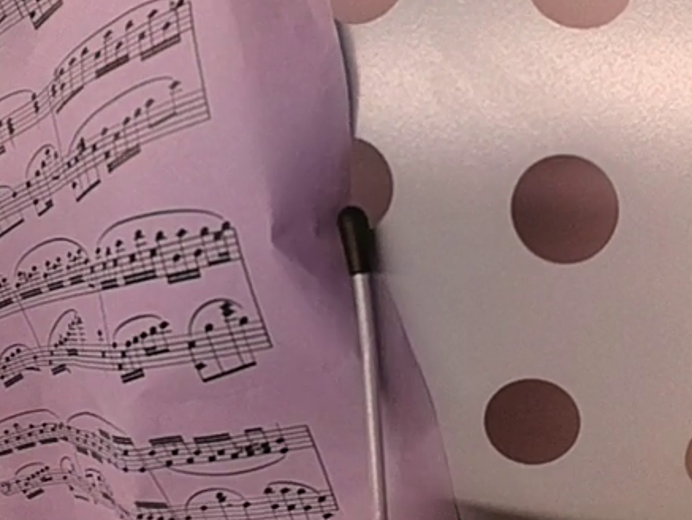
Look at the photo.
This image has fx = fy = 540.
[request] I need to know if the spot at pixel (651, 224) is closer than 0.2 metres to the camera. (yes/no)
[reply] yes
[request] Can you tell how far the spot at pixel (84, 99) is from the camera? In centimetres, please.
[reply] Maybe 11 centimetres.
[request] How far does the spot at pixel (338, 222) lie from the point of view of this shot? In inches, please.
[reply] Its depth is about 4 inches.
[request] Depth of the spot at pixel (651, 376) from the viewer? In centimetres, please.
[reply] About 9 centimetres.
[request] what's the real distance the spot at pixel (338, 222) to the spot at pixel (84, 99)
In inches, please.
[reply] Roughly 3 inches in a straight line.
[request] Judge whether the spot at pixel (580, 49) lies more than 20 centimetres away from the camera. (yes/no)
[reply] no
